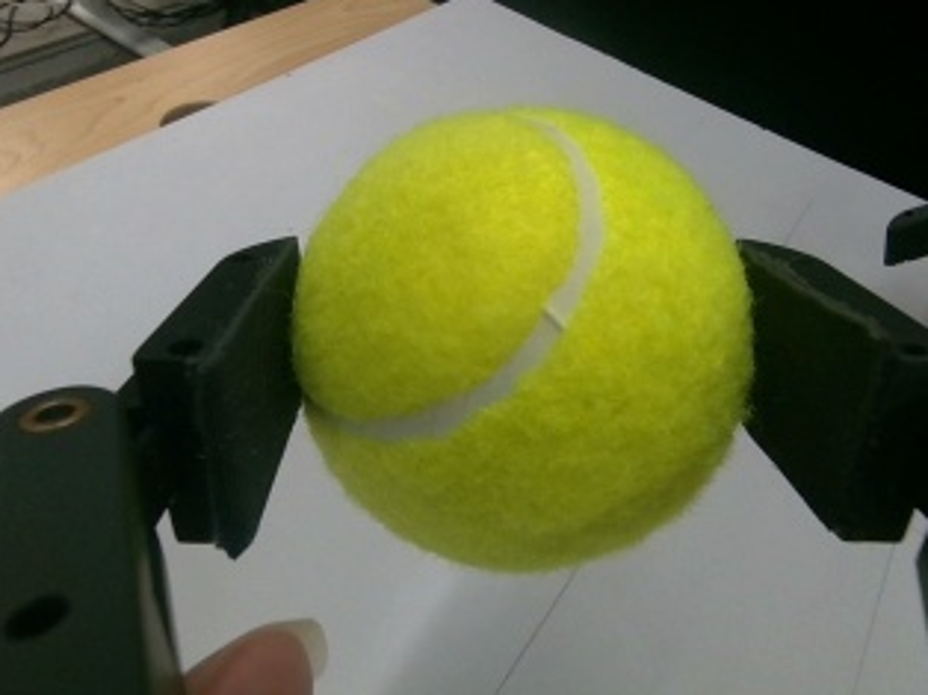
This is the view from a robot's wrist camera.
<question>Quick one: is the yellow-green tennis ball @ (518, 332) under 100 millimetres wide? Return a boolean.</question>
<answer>true</answer>
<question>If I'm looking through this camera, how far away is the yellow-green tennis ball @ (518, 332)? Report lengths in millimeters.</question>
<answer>79</answer>
